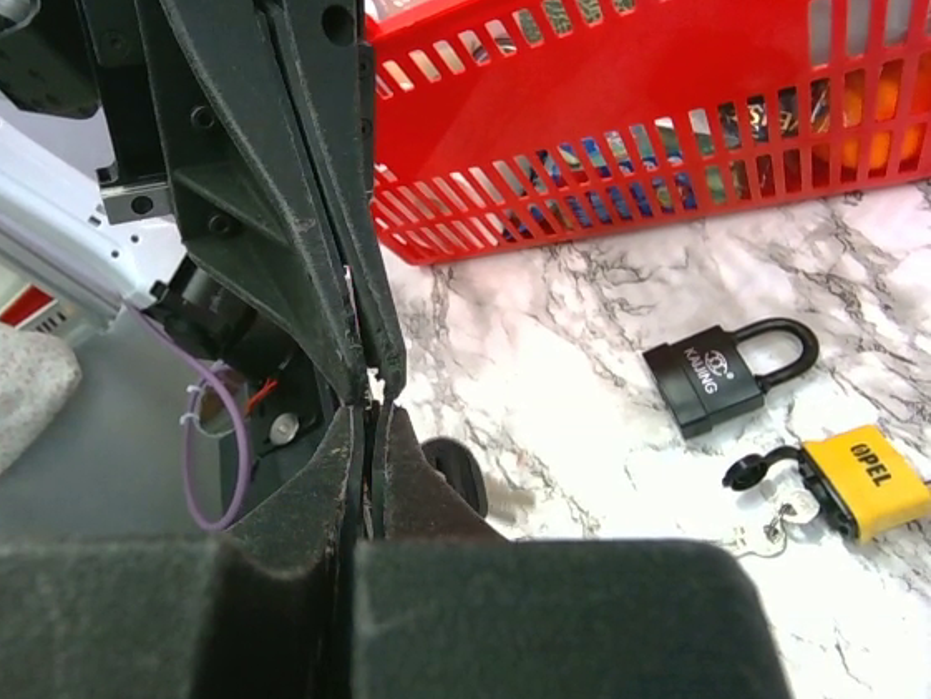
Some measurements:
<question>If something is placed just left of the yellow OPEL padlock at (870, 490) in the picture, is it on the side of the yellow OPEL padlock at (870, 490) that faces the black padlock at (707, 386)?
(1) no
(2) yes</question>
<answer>(2)</answer>
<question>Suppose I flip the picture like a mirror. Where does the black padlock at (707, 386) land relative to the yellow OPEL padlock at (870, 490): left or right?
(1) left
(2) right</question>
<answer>(2)</answer>
